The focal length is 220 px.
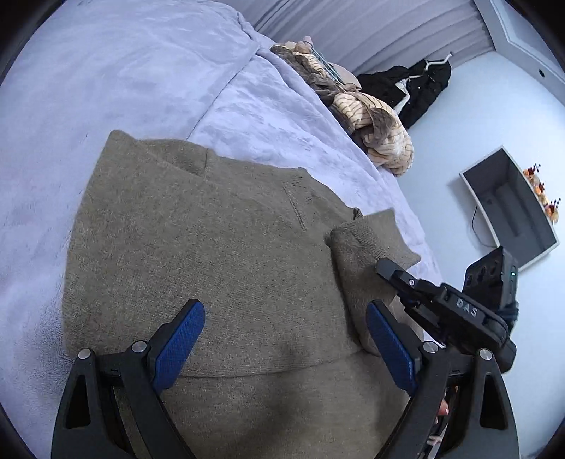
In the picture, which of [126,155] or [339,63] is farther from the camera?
[339,63]

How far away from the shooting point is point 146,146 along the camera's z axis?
0.14 m

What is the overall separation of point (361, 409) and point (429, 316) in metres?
0.11

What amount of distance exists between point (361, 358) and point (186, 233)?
20.1 cm

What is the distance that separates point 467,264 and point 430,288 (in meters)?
1.27

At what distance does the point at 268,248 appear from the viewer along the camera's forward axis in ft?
0.56

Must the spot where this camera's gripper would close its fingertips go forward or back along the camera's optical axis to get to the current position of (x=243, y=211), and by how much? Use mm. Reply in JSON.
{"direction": "forward", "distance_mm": 33}

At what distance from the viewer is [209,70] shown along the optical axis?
247mm

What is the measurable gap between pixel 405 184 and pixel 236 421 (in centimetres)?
171.4

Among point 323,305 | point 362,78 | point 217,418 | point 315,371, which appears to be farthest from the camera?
point 362,78

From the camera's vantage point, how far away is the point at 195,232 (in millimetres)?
131

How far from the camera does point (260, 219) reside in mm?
173

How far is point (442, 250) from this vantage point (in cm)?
111.3

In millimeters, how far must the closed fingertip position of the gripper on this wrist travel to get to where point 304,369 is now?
67

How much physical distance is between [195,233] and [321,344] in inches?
5.16

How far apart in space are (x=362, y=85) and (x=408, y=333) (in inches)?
71.65

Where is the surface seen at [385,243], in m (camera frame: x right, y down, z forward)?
(0.099, 0.002, 0.199)

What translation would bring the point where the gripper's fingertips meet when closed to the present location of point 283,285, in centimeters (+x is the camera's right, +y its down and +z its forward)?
(-0.1, -0.1, 3.7)

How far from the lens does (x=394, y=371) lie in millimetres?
71

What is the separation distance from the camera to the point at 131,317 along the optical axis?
83 mm

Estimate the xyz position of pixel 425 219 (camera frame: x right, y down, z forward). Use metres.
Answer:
(0.948, -0.153, 1.247)

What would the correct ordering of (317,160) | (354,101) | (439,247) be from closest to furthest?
(317,160) < (354,101) < (439,247)

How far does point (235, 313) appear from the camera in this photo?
13.1cm

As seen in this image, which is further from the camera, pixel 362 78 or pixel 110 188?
pixel 362 78

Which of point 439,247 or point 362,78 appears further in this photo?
point 362,78

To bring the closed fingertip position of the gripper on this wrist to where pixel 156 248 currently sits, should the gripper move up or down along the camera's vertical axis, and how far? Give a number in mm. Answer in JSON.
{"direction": "up", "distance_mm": 31}

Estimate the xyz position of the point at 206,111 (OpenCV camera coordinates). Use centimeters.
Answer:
(-9.0, -14.9, 20.6)
